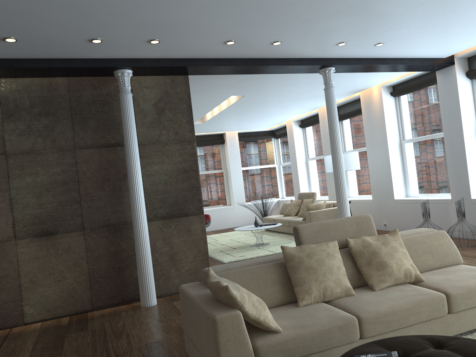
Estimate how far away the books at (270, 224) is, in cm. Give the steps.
Opposite edges: (262, 224), (277, 223)
Actual span ≈ 32.0 cm
Span in pixels = √((277 − 262)² + (224 − 223)²) = 15 px
Focal length ≈ 410 px
Distance = focal length × actual span / span in pixels = 410 × 32.0 / 15 = 874.7 cm
